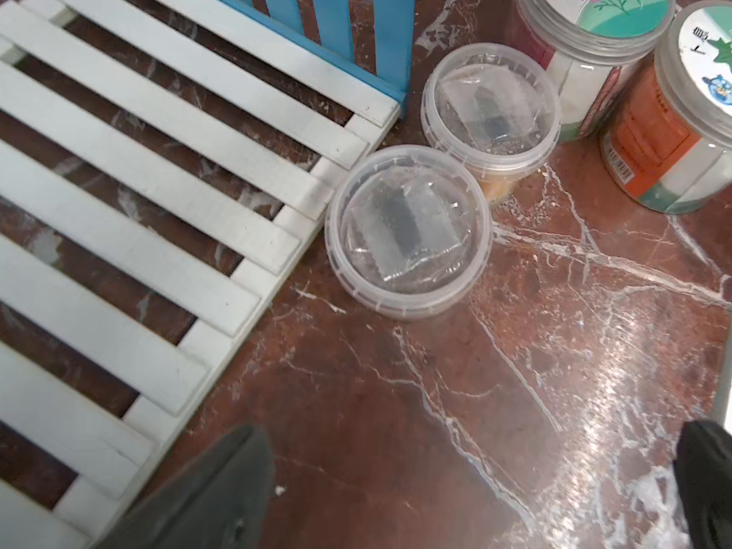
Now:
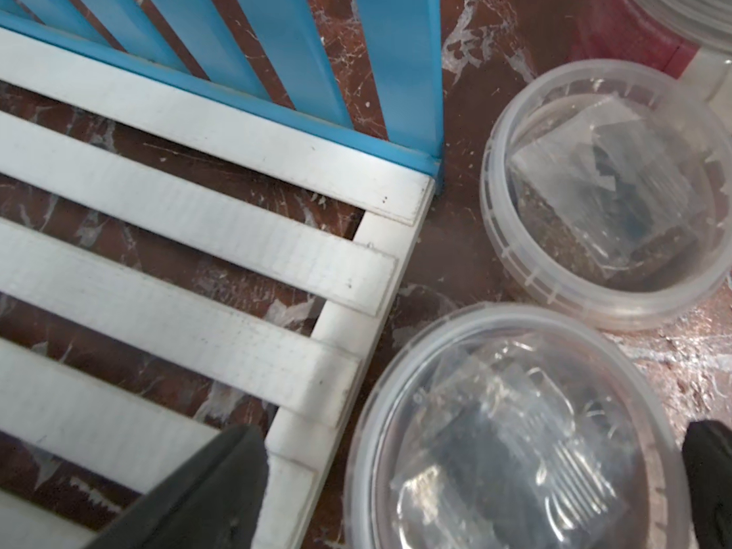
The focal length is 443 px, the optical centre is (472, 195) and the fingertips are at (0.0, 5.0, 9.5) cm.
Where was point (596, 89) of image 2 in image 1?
[496, 61]
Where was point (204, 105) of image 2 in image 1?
[263, 30]
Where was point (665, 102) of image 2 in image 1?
[534, 77]
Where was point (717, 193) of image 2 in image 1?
[547, 126]
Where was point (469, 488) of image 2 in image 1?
[387, 221]
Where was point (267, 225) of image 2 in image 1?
[292, 108]
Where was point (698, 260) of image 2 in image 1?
[526, 151]
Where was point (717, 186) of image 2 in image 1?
[548, 123]
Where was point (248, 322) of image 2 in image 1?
[273, 156]
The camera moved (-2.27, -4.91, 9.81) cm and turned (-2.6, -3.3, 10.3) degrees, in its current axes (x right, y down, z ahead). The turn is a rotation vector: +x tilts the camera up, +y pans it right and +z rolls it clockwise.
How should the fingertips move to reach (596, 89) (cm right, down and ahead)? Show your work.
In image 1: (496, 61)
Lens distortion: small
Without the rotation = (496, 61) rotated by (2.6, 3.3, -10.3) degrees = (495, 34)
Disparity in x = 495 - 596 = -101 px
Pixels from centre = 495 - 472 = 23 px
Depth = (focal length * move right - pixels from centre * move ahead) / disparity = (443 * (-2.27) - 23 * 9.81) / (-101) = (-1005.61 - 225.63) / (-101) = -1231.24 / (-101) = 12.2 cm
Right of the camera = (x - centre x) * depth / focal length = (596 - 472) * 12.2 / 443 = 3.4 cm
Down from the camera = (y - centre y) * depth / focal length = (89 - 195) * 12.2 / 443 = -2.9 cm
From the fingertips = (right, down, depth) - fingertips = (3.4, -2.9, 12.2) - (0.0, 5.0, 9.5) = (3.4, -7.9, 2.7) cm
Between the fingers? no
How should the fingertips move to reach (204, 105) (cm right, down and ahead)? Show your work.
In image 1: (263, 30)
Lens distortion: small
Without the rotation = (263, 30) rotated by (2.6, 3.3, -10.3) degrees = (263, 49)
Disparity in x = 263 - 204 = 59 px
Pixels from centre = 263 - 472 = -209 px
Depth = (focal length * move right - pixels from centre * move ahead) / disparity = (443 * (-2.27) - (-209) * 9.81) / 59 = (-1005.61 - (-2050.29)) / 59 = 1044.68 / 59 = 17.7 cm
Right of the camera: about -10.7 cm
Down from the camera: about -3.3 cm
From the fingertips = (right, down, depth) - fingertips = (-10.7, -3.3, 17.7) - (0.0, 5.0, 9.5) = (-10.7, -8.3, 8.2) cm
Between the fingers? no
